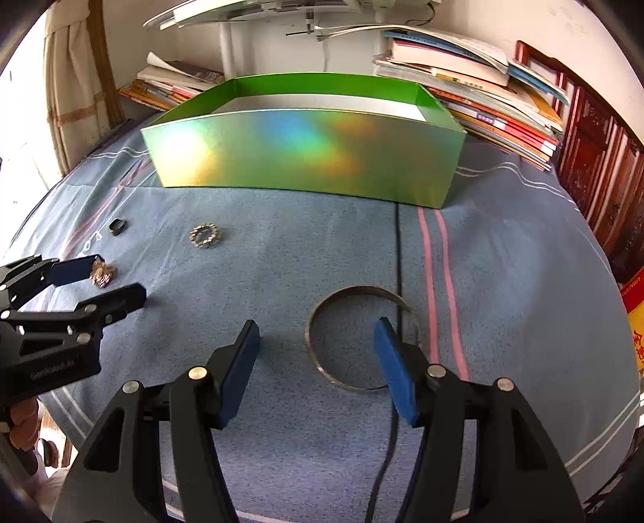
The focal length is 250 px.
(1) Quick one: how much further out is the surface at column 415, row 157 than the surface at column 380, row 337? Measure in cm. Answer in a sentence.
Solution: Relative to the surface at column 380, row 337, the surface at column 415, row 157 is further back by 5.3 centimetres.
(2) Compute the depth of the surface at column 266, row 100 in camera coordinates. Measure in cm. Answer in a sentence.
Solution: From the lens, the surface at column 266, row 100 is about 30.7 centimetres away.
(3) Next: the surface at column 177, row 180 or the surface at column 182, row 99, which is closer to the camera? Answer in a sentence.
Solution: Checking the surface at column 177, row 180 against the surface at column 182, row 99, the one with less depth is the surface at column 177, row 180.
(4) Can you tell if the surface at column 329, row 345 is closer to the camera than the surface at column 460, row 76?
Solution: yes
